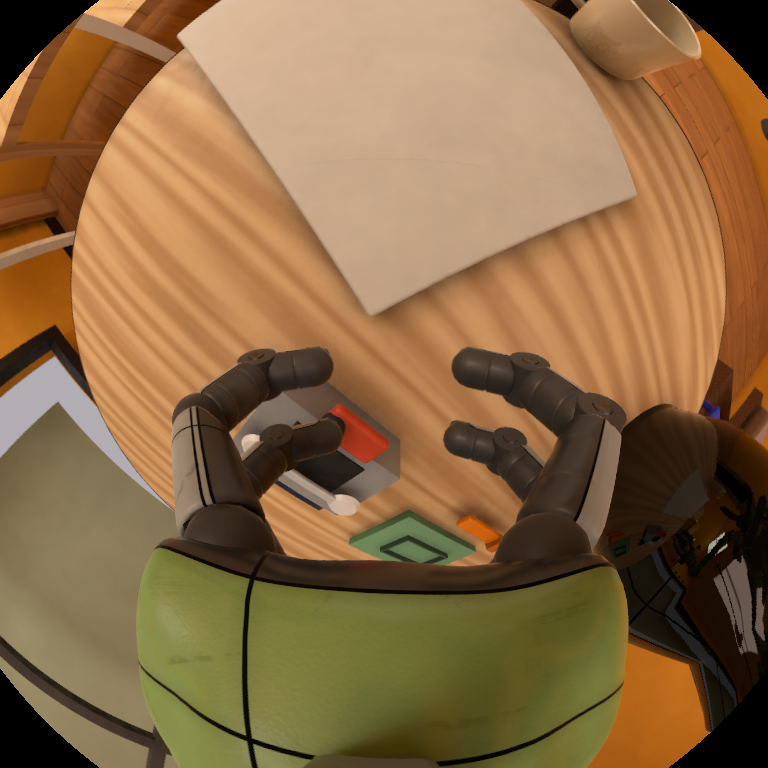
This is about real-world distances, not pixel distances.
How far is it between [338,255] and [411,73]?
15.0 centimetres

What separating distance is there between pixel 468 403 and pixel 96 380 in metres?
0.505

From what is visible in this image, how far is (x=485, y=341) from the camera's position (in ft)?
0.755

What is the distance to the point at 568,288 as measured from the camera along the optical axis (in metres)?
0.200

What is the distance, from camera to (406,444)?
11.42 inches

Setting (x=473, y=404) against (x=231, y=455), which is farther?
(x=473, y=404)

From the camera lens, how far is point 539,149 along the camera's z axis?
0.440ft

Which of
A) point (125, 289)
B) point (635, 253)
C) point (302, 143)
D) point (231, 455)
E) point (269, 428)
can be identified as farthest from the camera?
point (125, 289)

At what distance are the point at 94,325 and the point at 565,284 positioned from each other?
0.526 meters

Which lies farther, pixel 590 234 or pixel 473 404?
pixel 473 404

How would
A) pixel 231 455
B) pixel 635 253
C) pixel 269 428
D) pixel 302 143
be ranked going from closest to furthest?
1. pixel 231 455
2. pixel 269 428
3. pixel 302 143
4. pixel 635 253

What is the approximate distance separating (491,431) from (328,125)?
0.701 ft

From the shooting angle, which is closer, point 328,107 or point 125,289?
point 328,107

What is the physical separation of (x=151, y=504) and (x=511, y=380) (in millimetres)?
1445

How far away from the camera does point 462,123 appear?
0.132 m

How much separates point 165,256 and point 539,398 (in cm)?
30.5

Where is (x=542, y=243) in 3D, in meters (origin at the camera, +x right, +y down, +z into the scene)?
(0.125, -0.111, 0.185)

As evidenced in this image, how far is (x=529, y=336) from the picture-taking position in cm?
22.5

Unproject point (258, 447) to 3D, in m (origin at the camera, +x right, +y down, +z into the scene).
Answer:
(-0.053, 0.027, 0.111)

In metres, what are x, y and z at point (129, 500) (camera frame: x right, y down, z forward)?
(-1.097, 0.502, 0.824)

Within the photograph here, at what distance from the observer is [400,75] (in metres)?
0.114

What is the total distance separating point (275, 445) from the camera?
0.371 feet

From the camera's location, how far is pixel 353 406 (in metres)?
0.260
